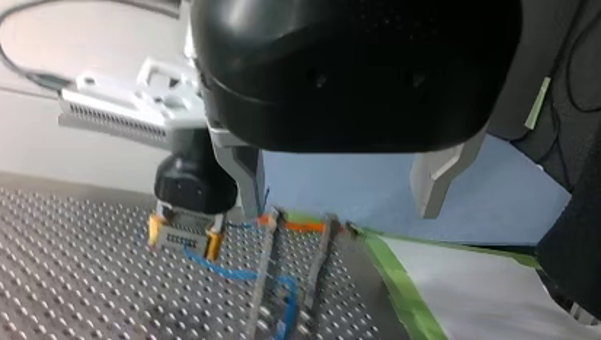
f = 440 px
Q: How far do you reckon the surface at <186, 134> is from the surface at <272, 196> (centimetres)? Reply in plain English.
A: The segment joining the surface at <186, 134> and the surface at <272, 196> has a length of 52cm.
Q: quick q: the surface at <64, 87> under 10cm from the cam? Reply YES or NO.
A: NO.
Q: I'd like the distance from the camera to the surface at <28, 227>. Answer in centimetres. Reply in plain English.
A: The estimated depth of the surface at <28, 227> from the camera is 48cm.
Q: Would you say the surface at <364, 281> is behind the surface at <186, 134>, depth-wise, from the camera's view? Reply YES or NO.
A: YES.
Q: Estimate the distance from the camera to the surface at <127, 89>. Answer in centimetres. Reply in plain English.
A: Relative to the camera, the surface at <127, 89> sits at a depth of 29cm.
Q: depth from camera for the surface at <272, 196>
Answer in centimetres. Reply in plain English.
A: Looking through the camera, the surface at <272, 196> is about 80cm away.
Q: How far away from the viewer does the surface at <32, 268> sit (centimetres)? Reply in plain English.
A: The surface at <32, 268> has a depth from the camera of 40cm.
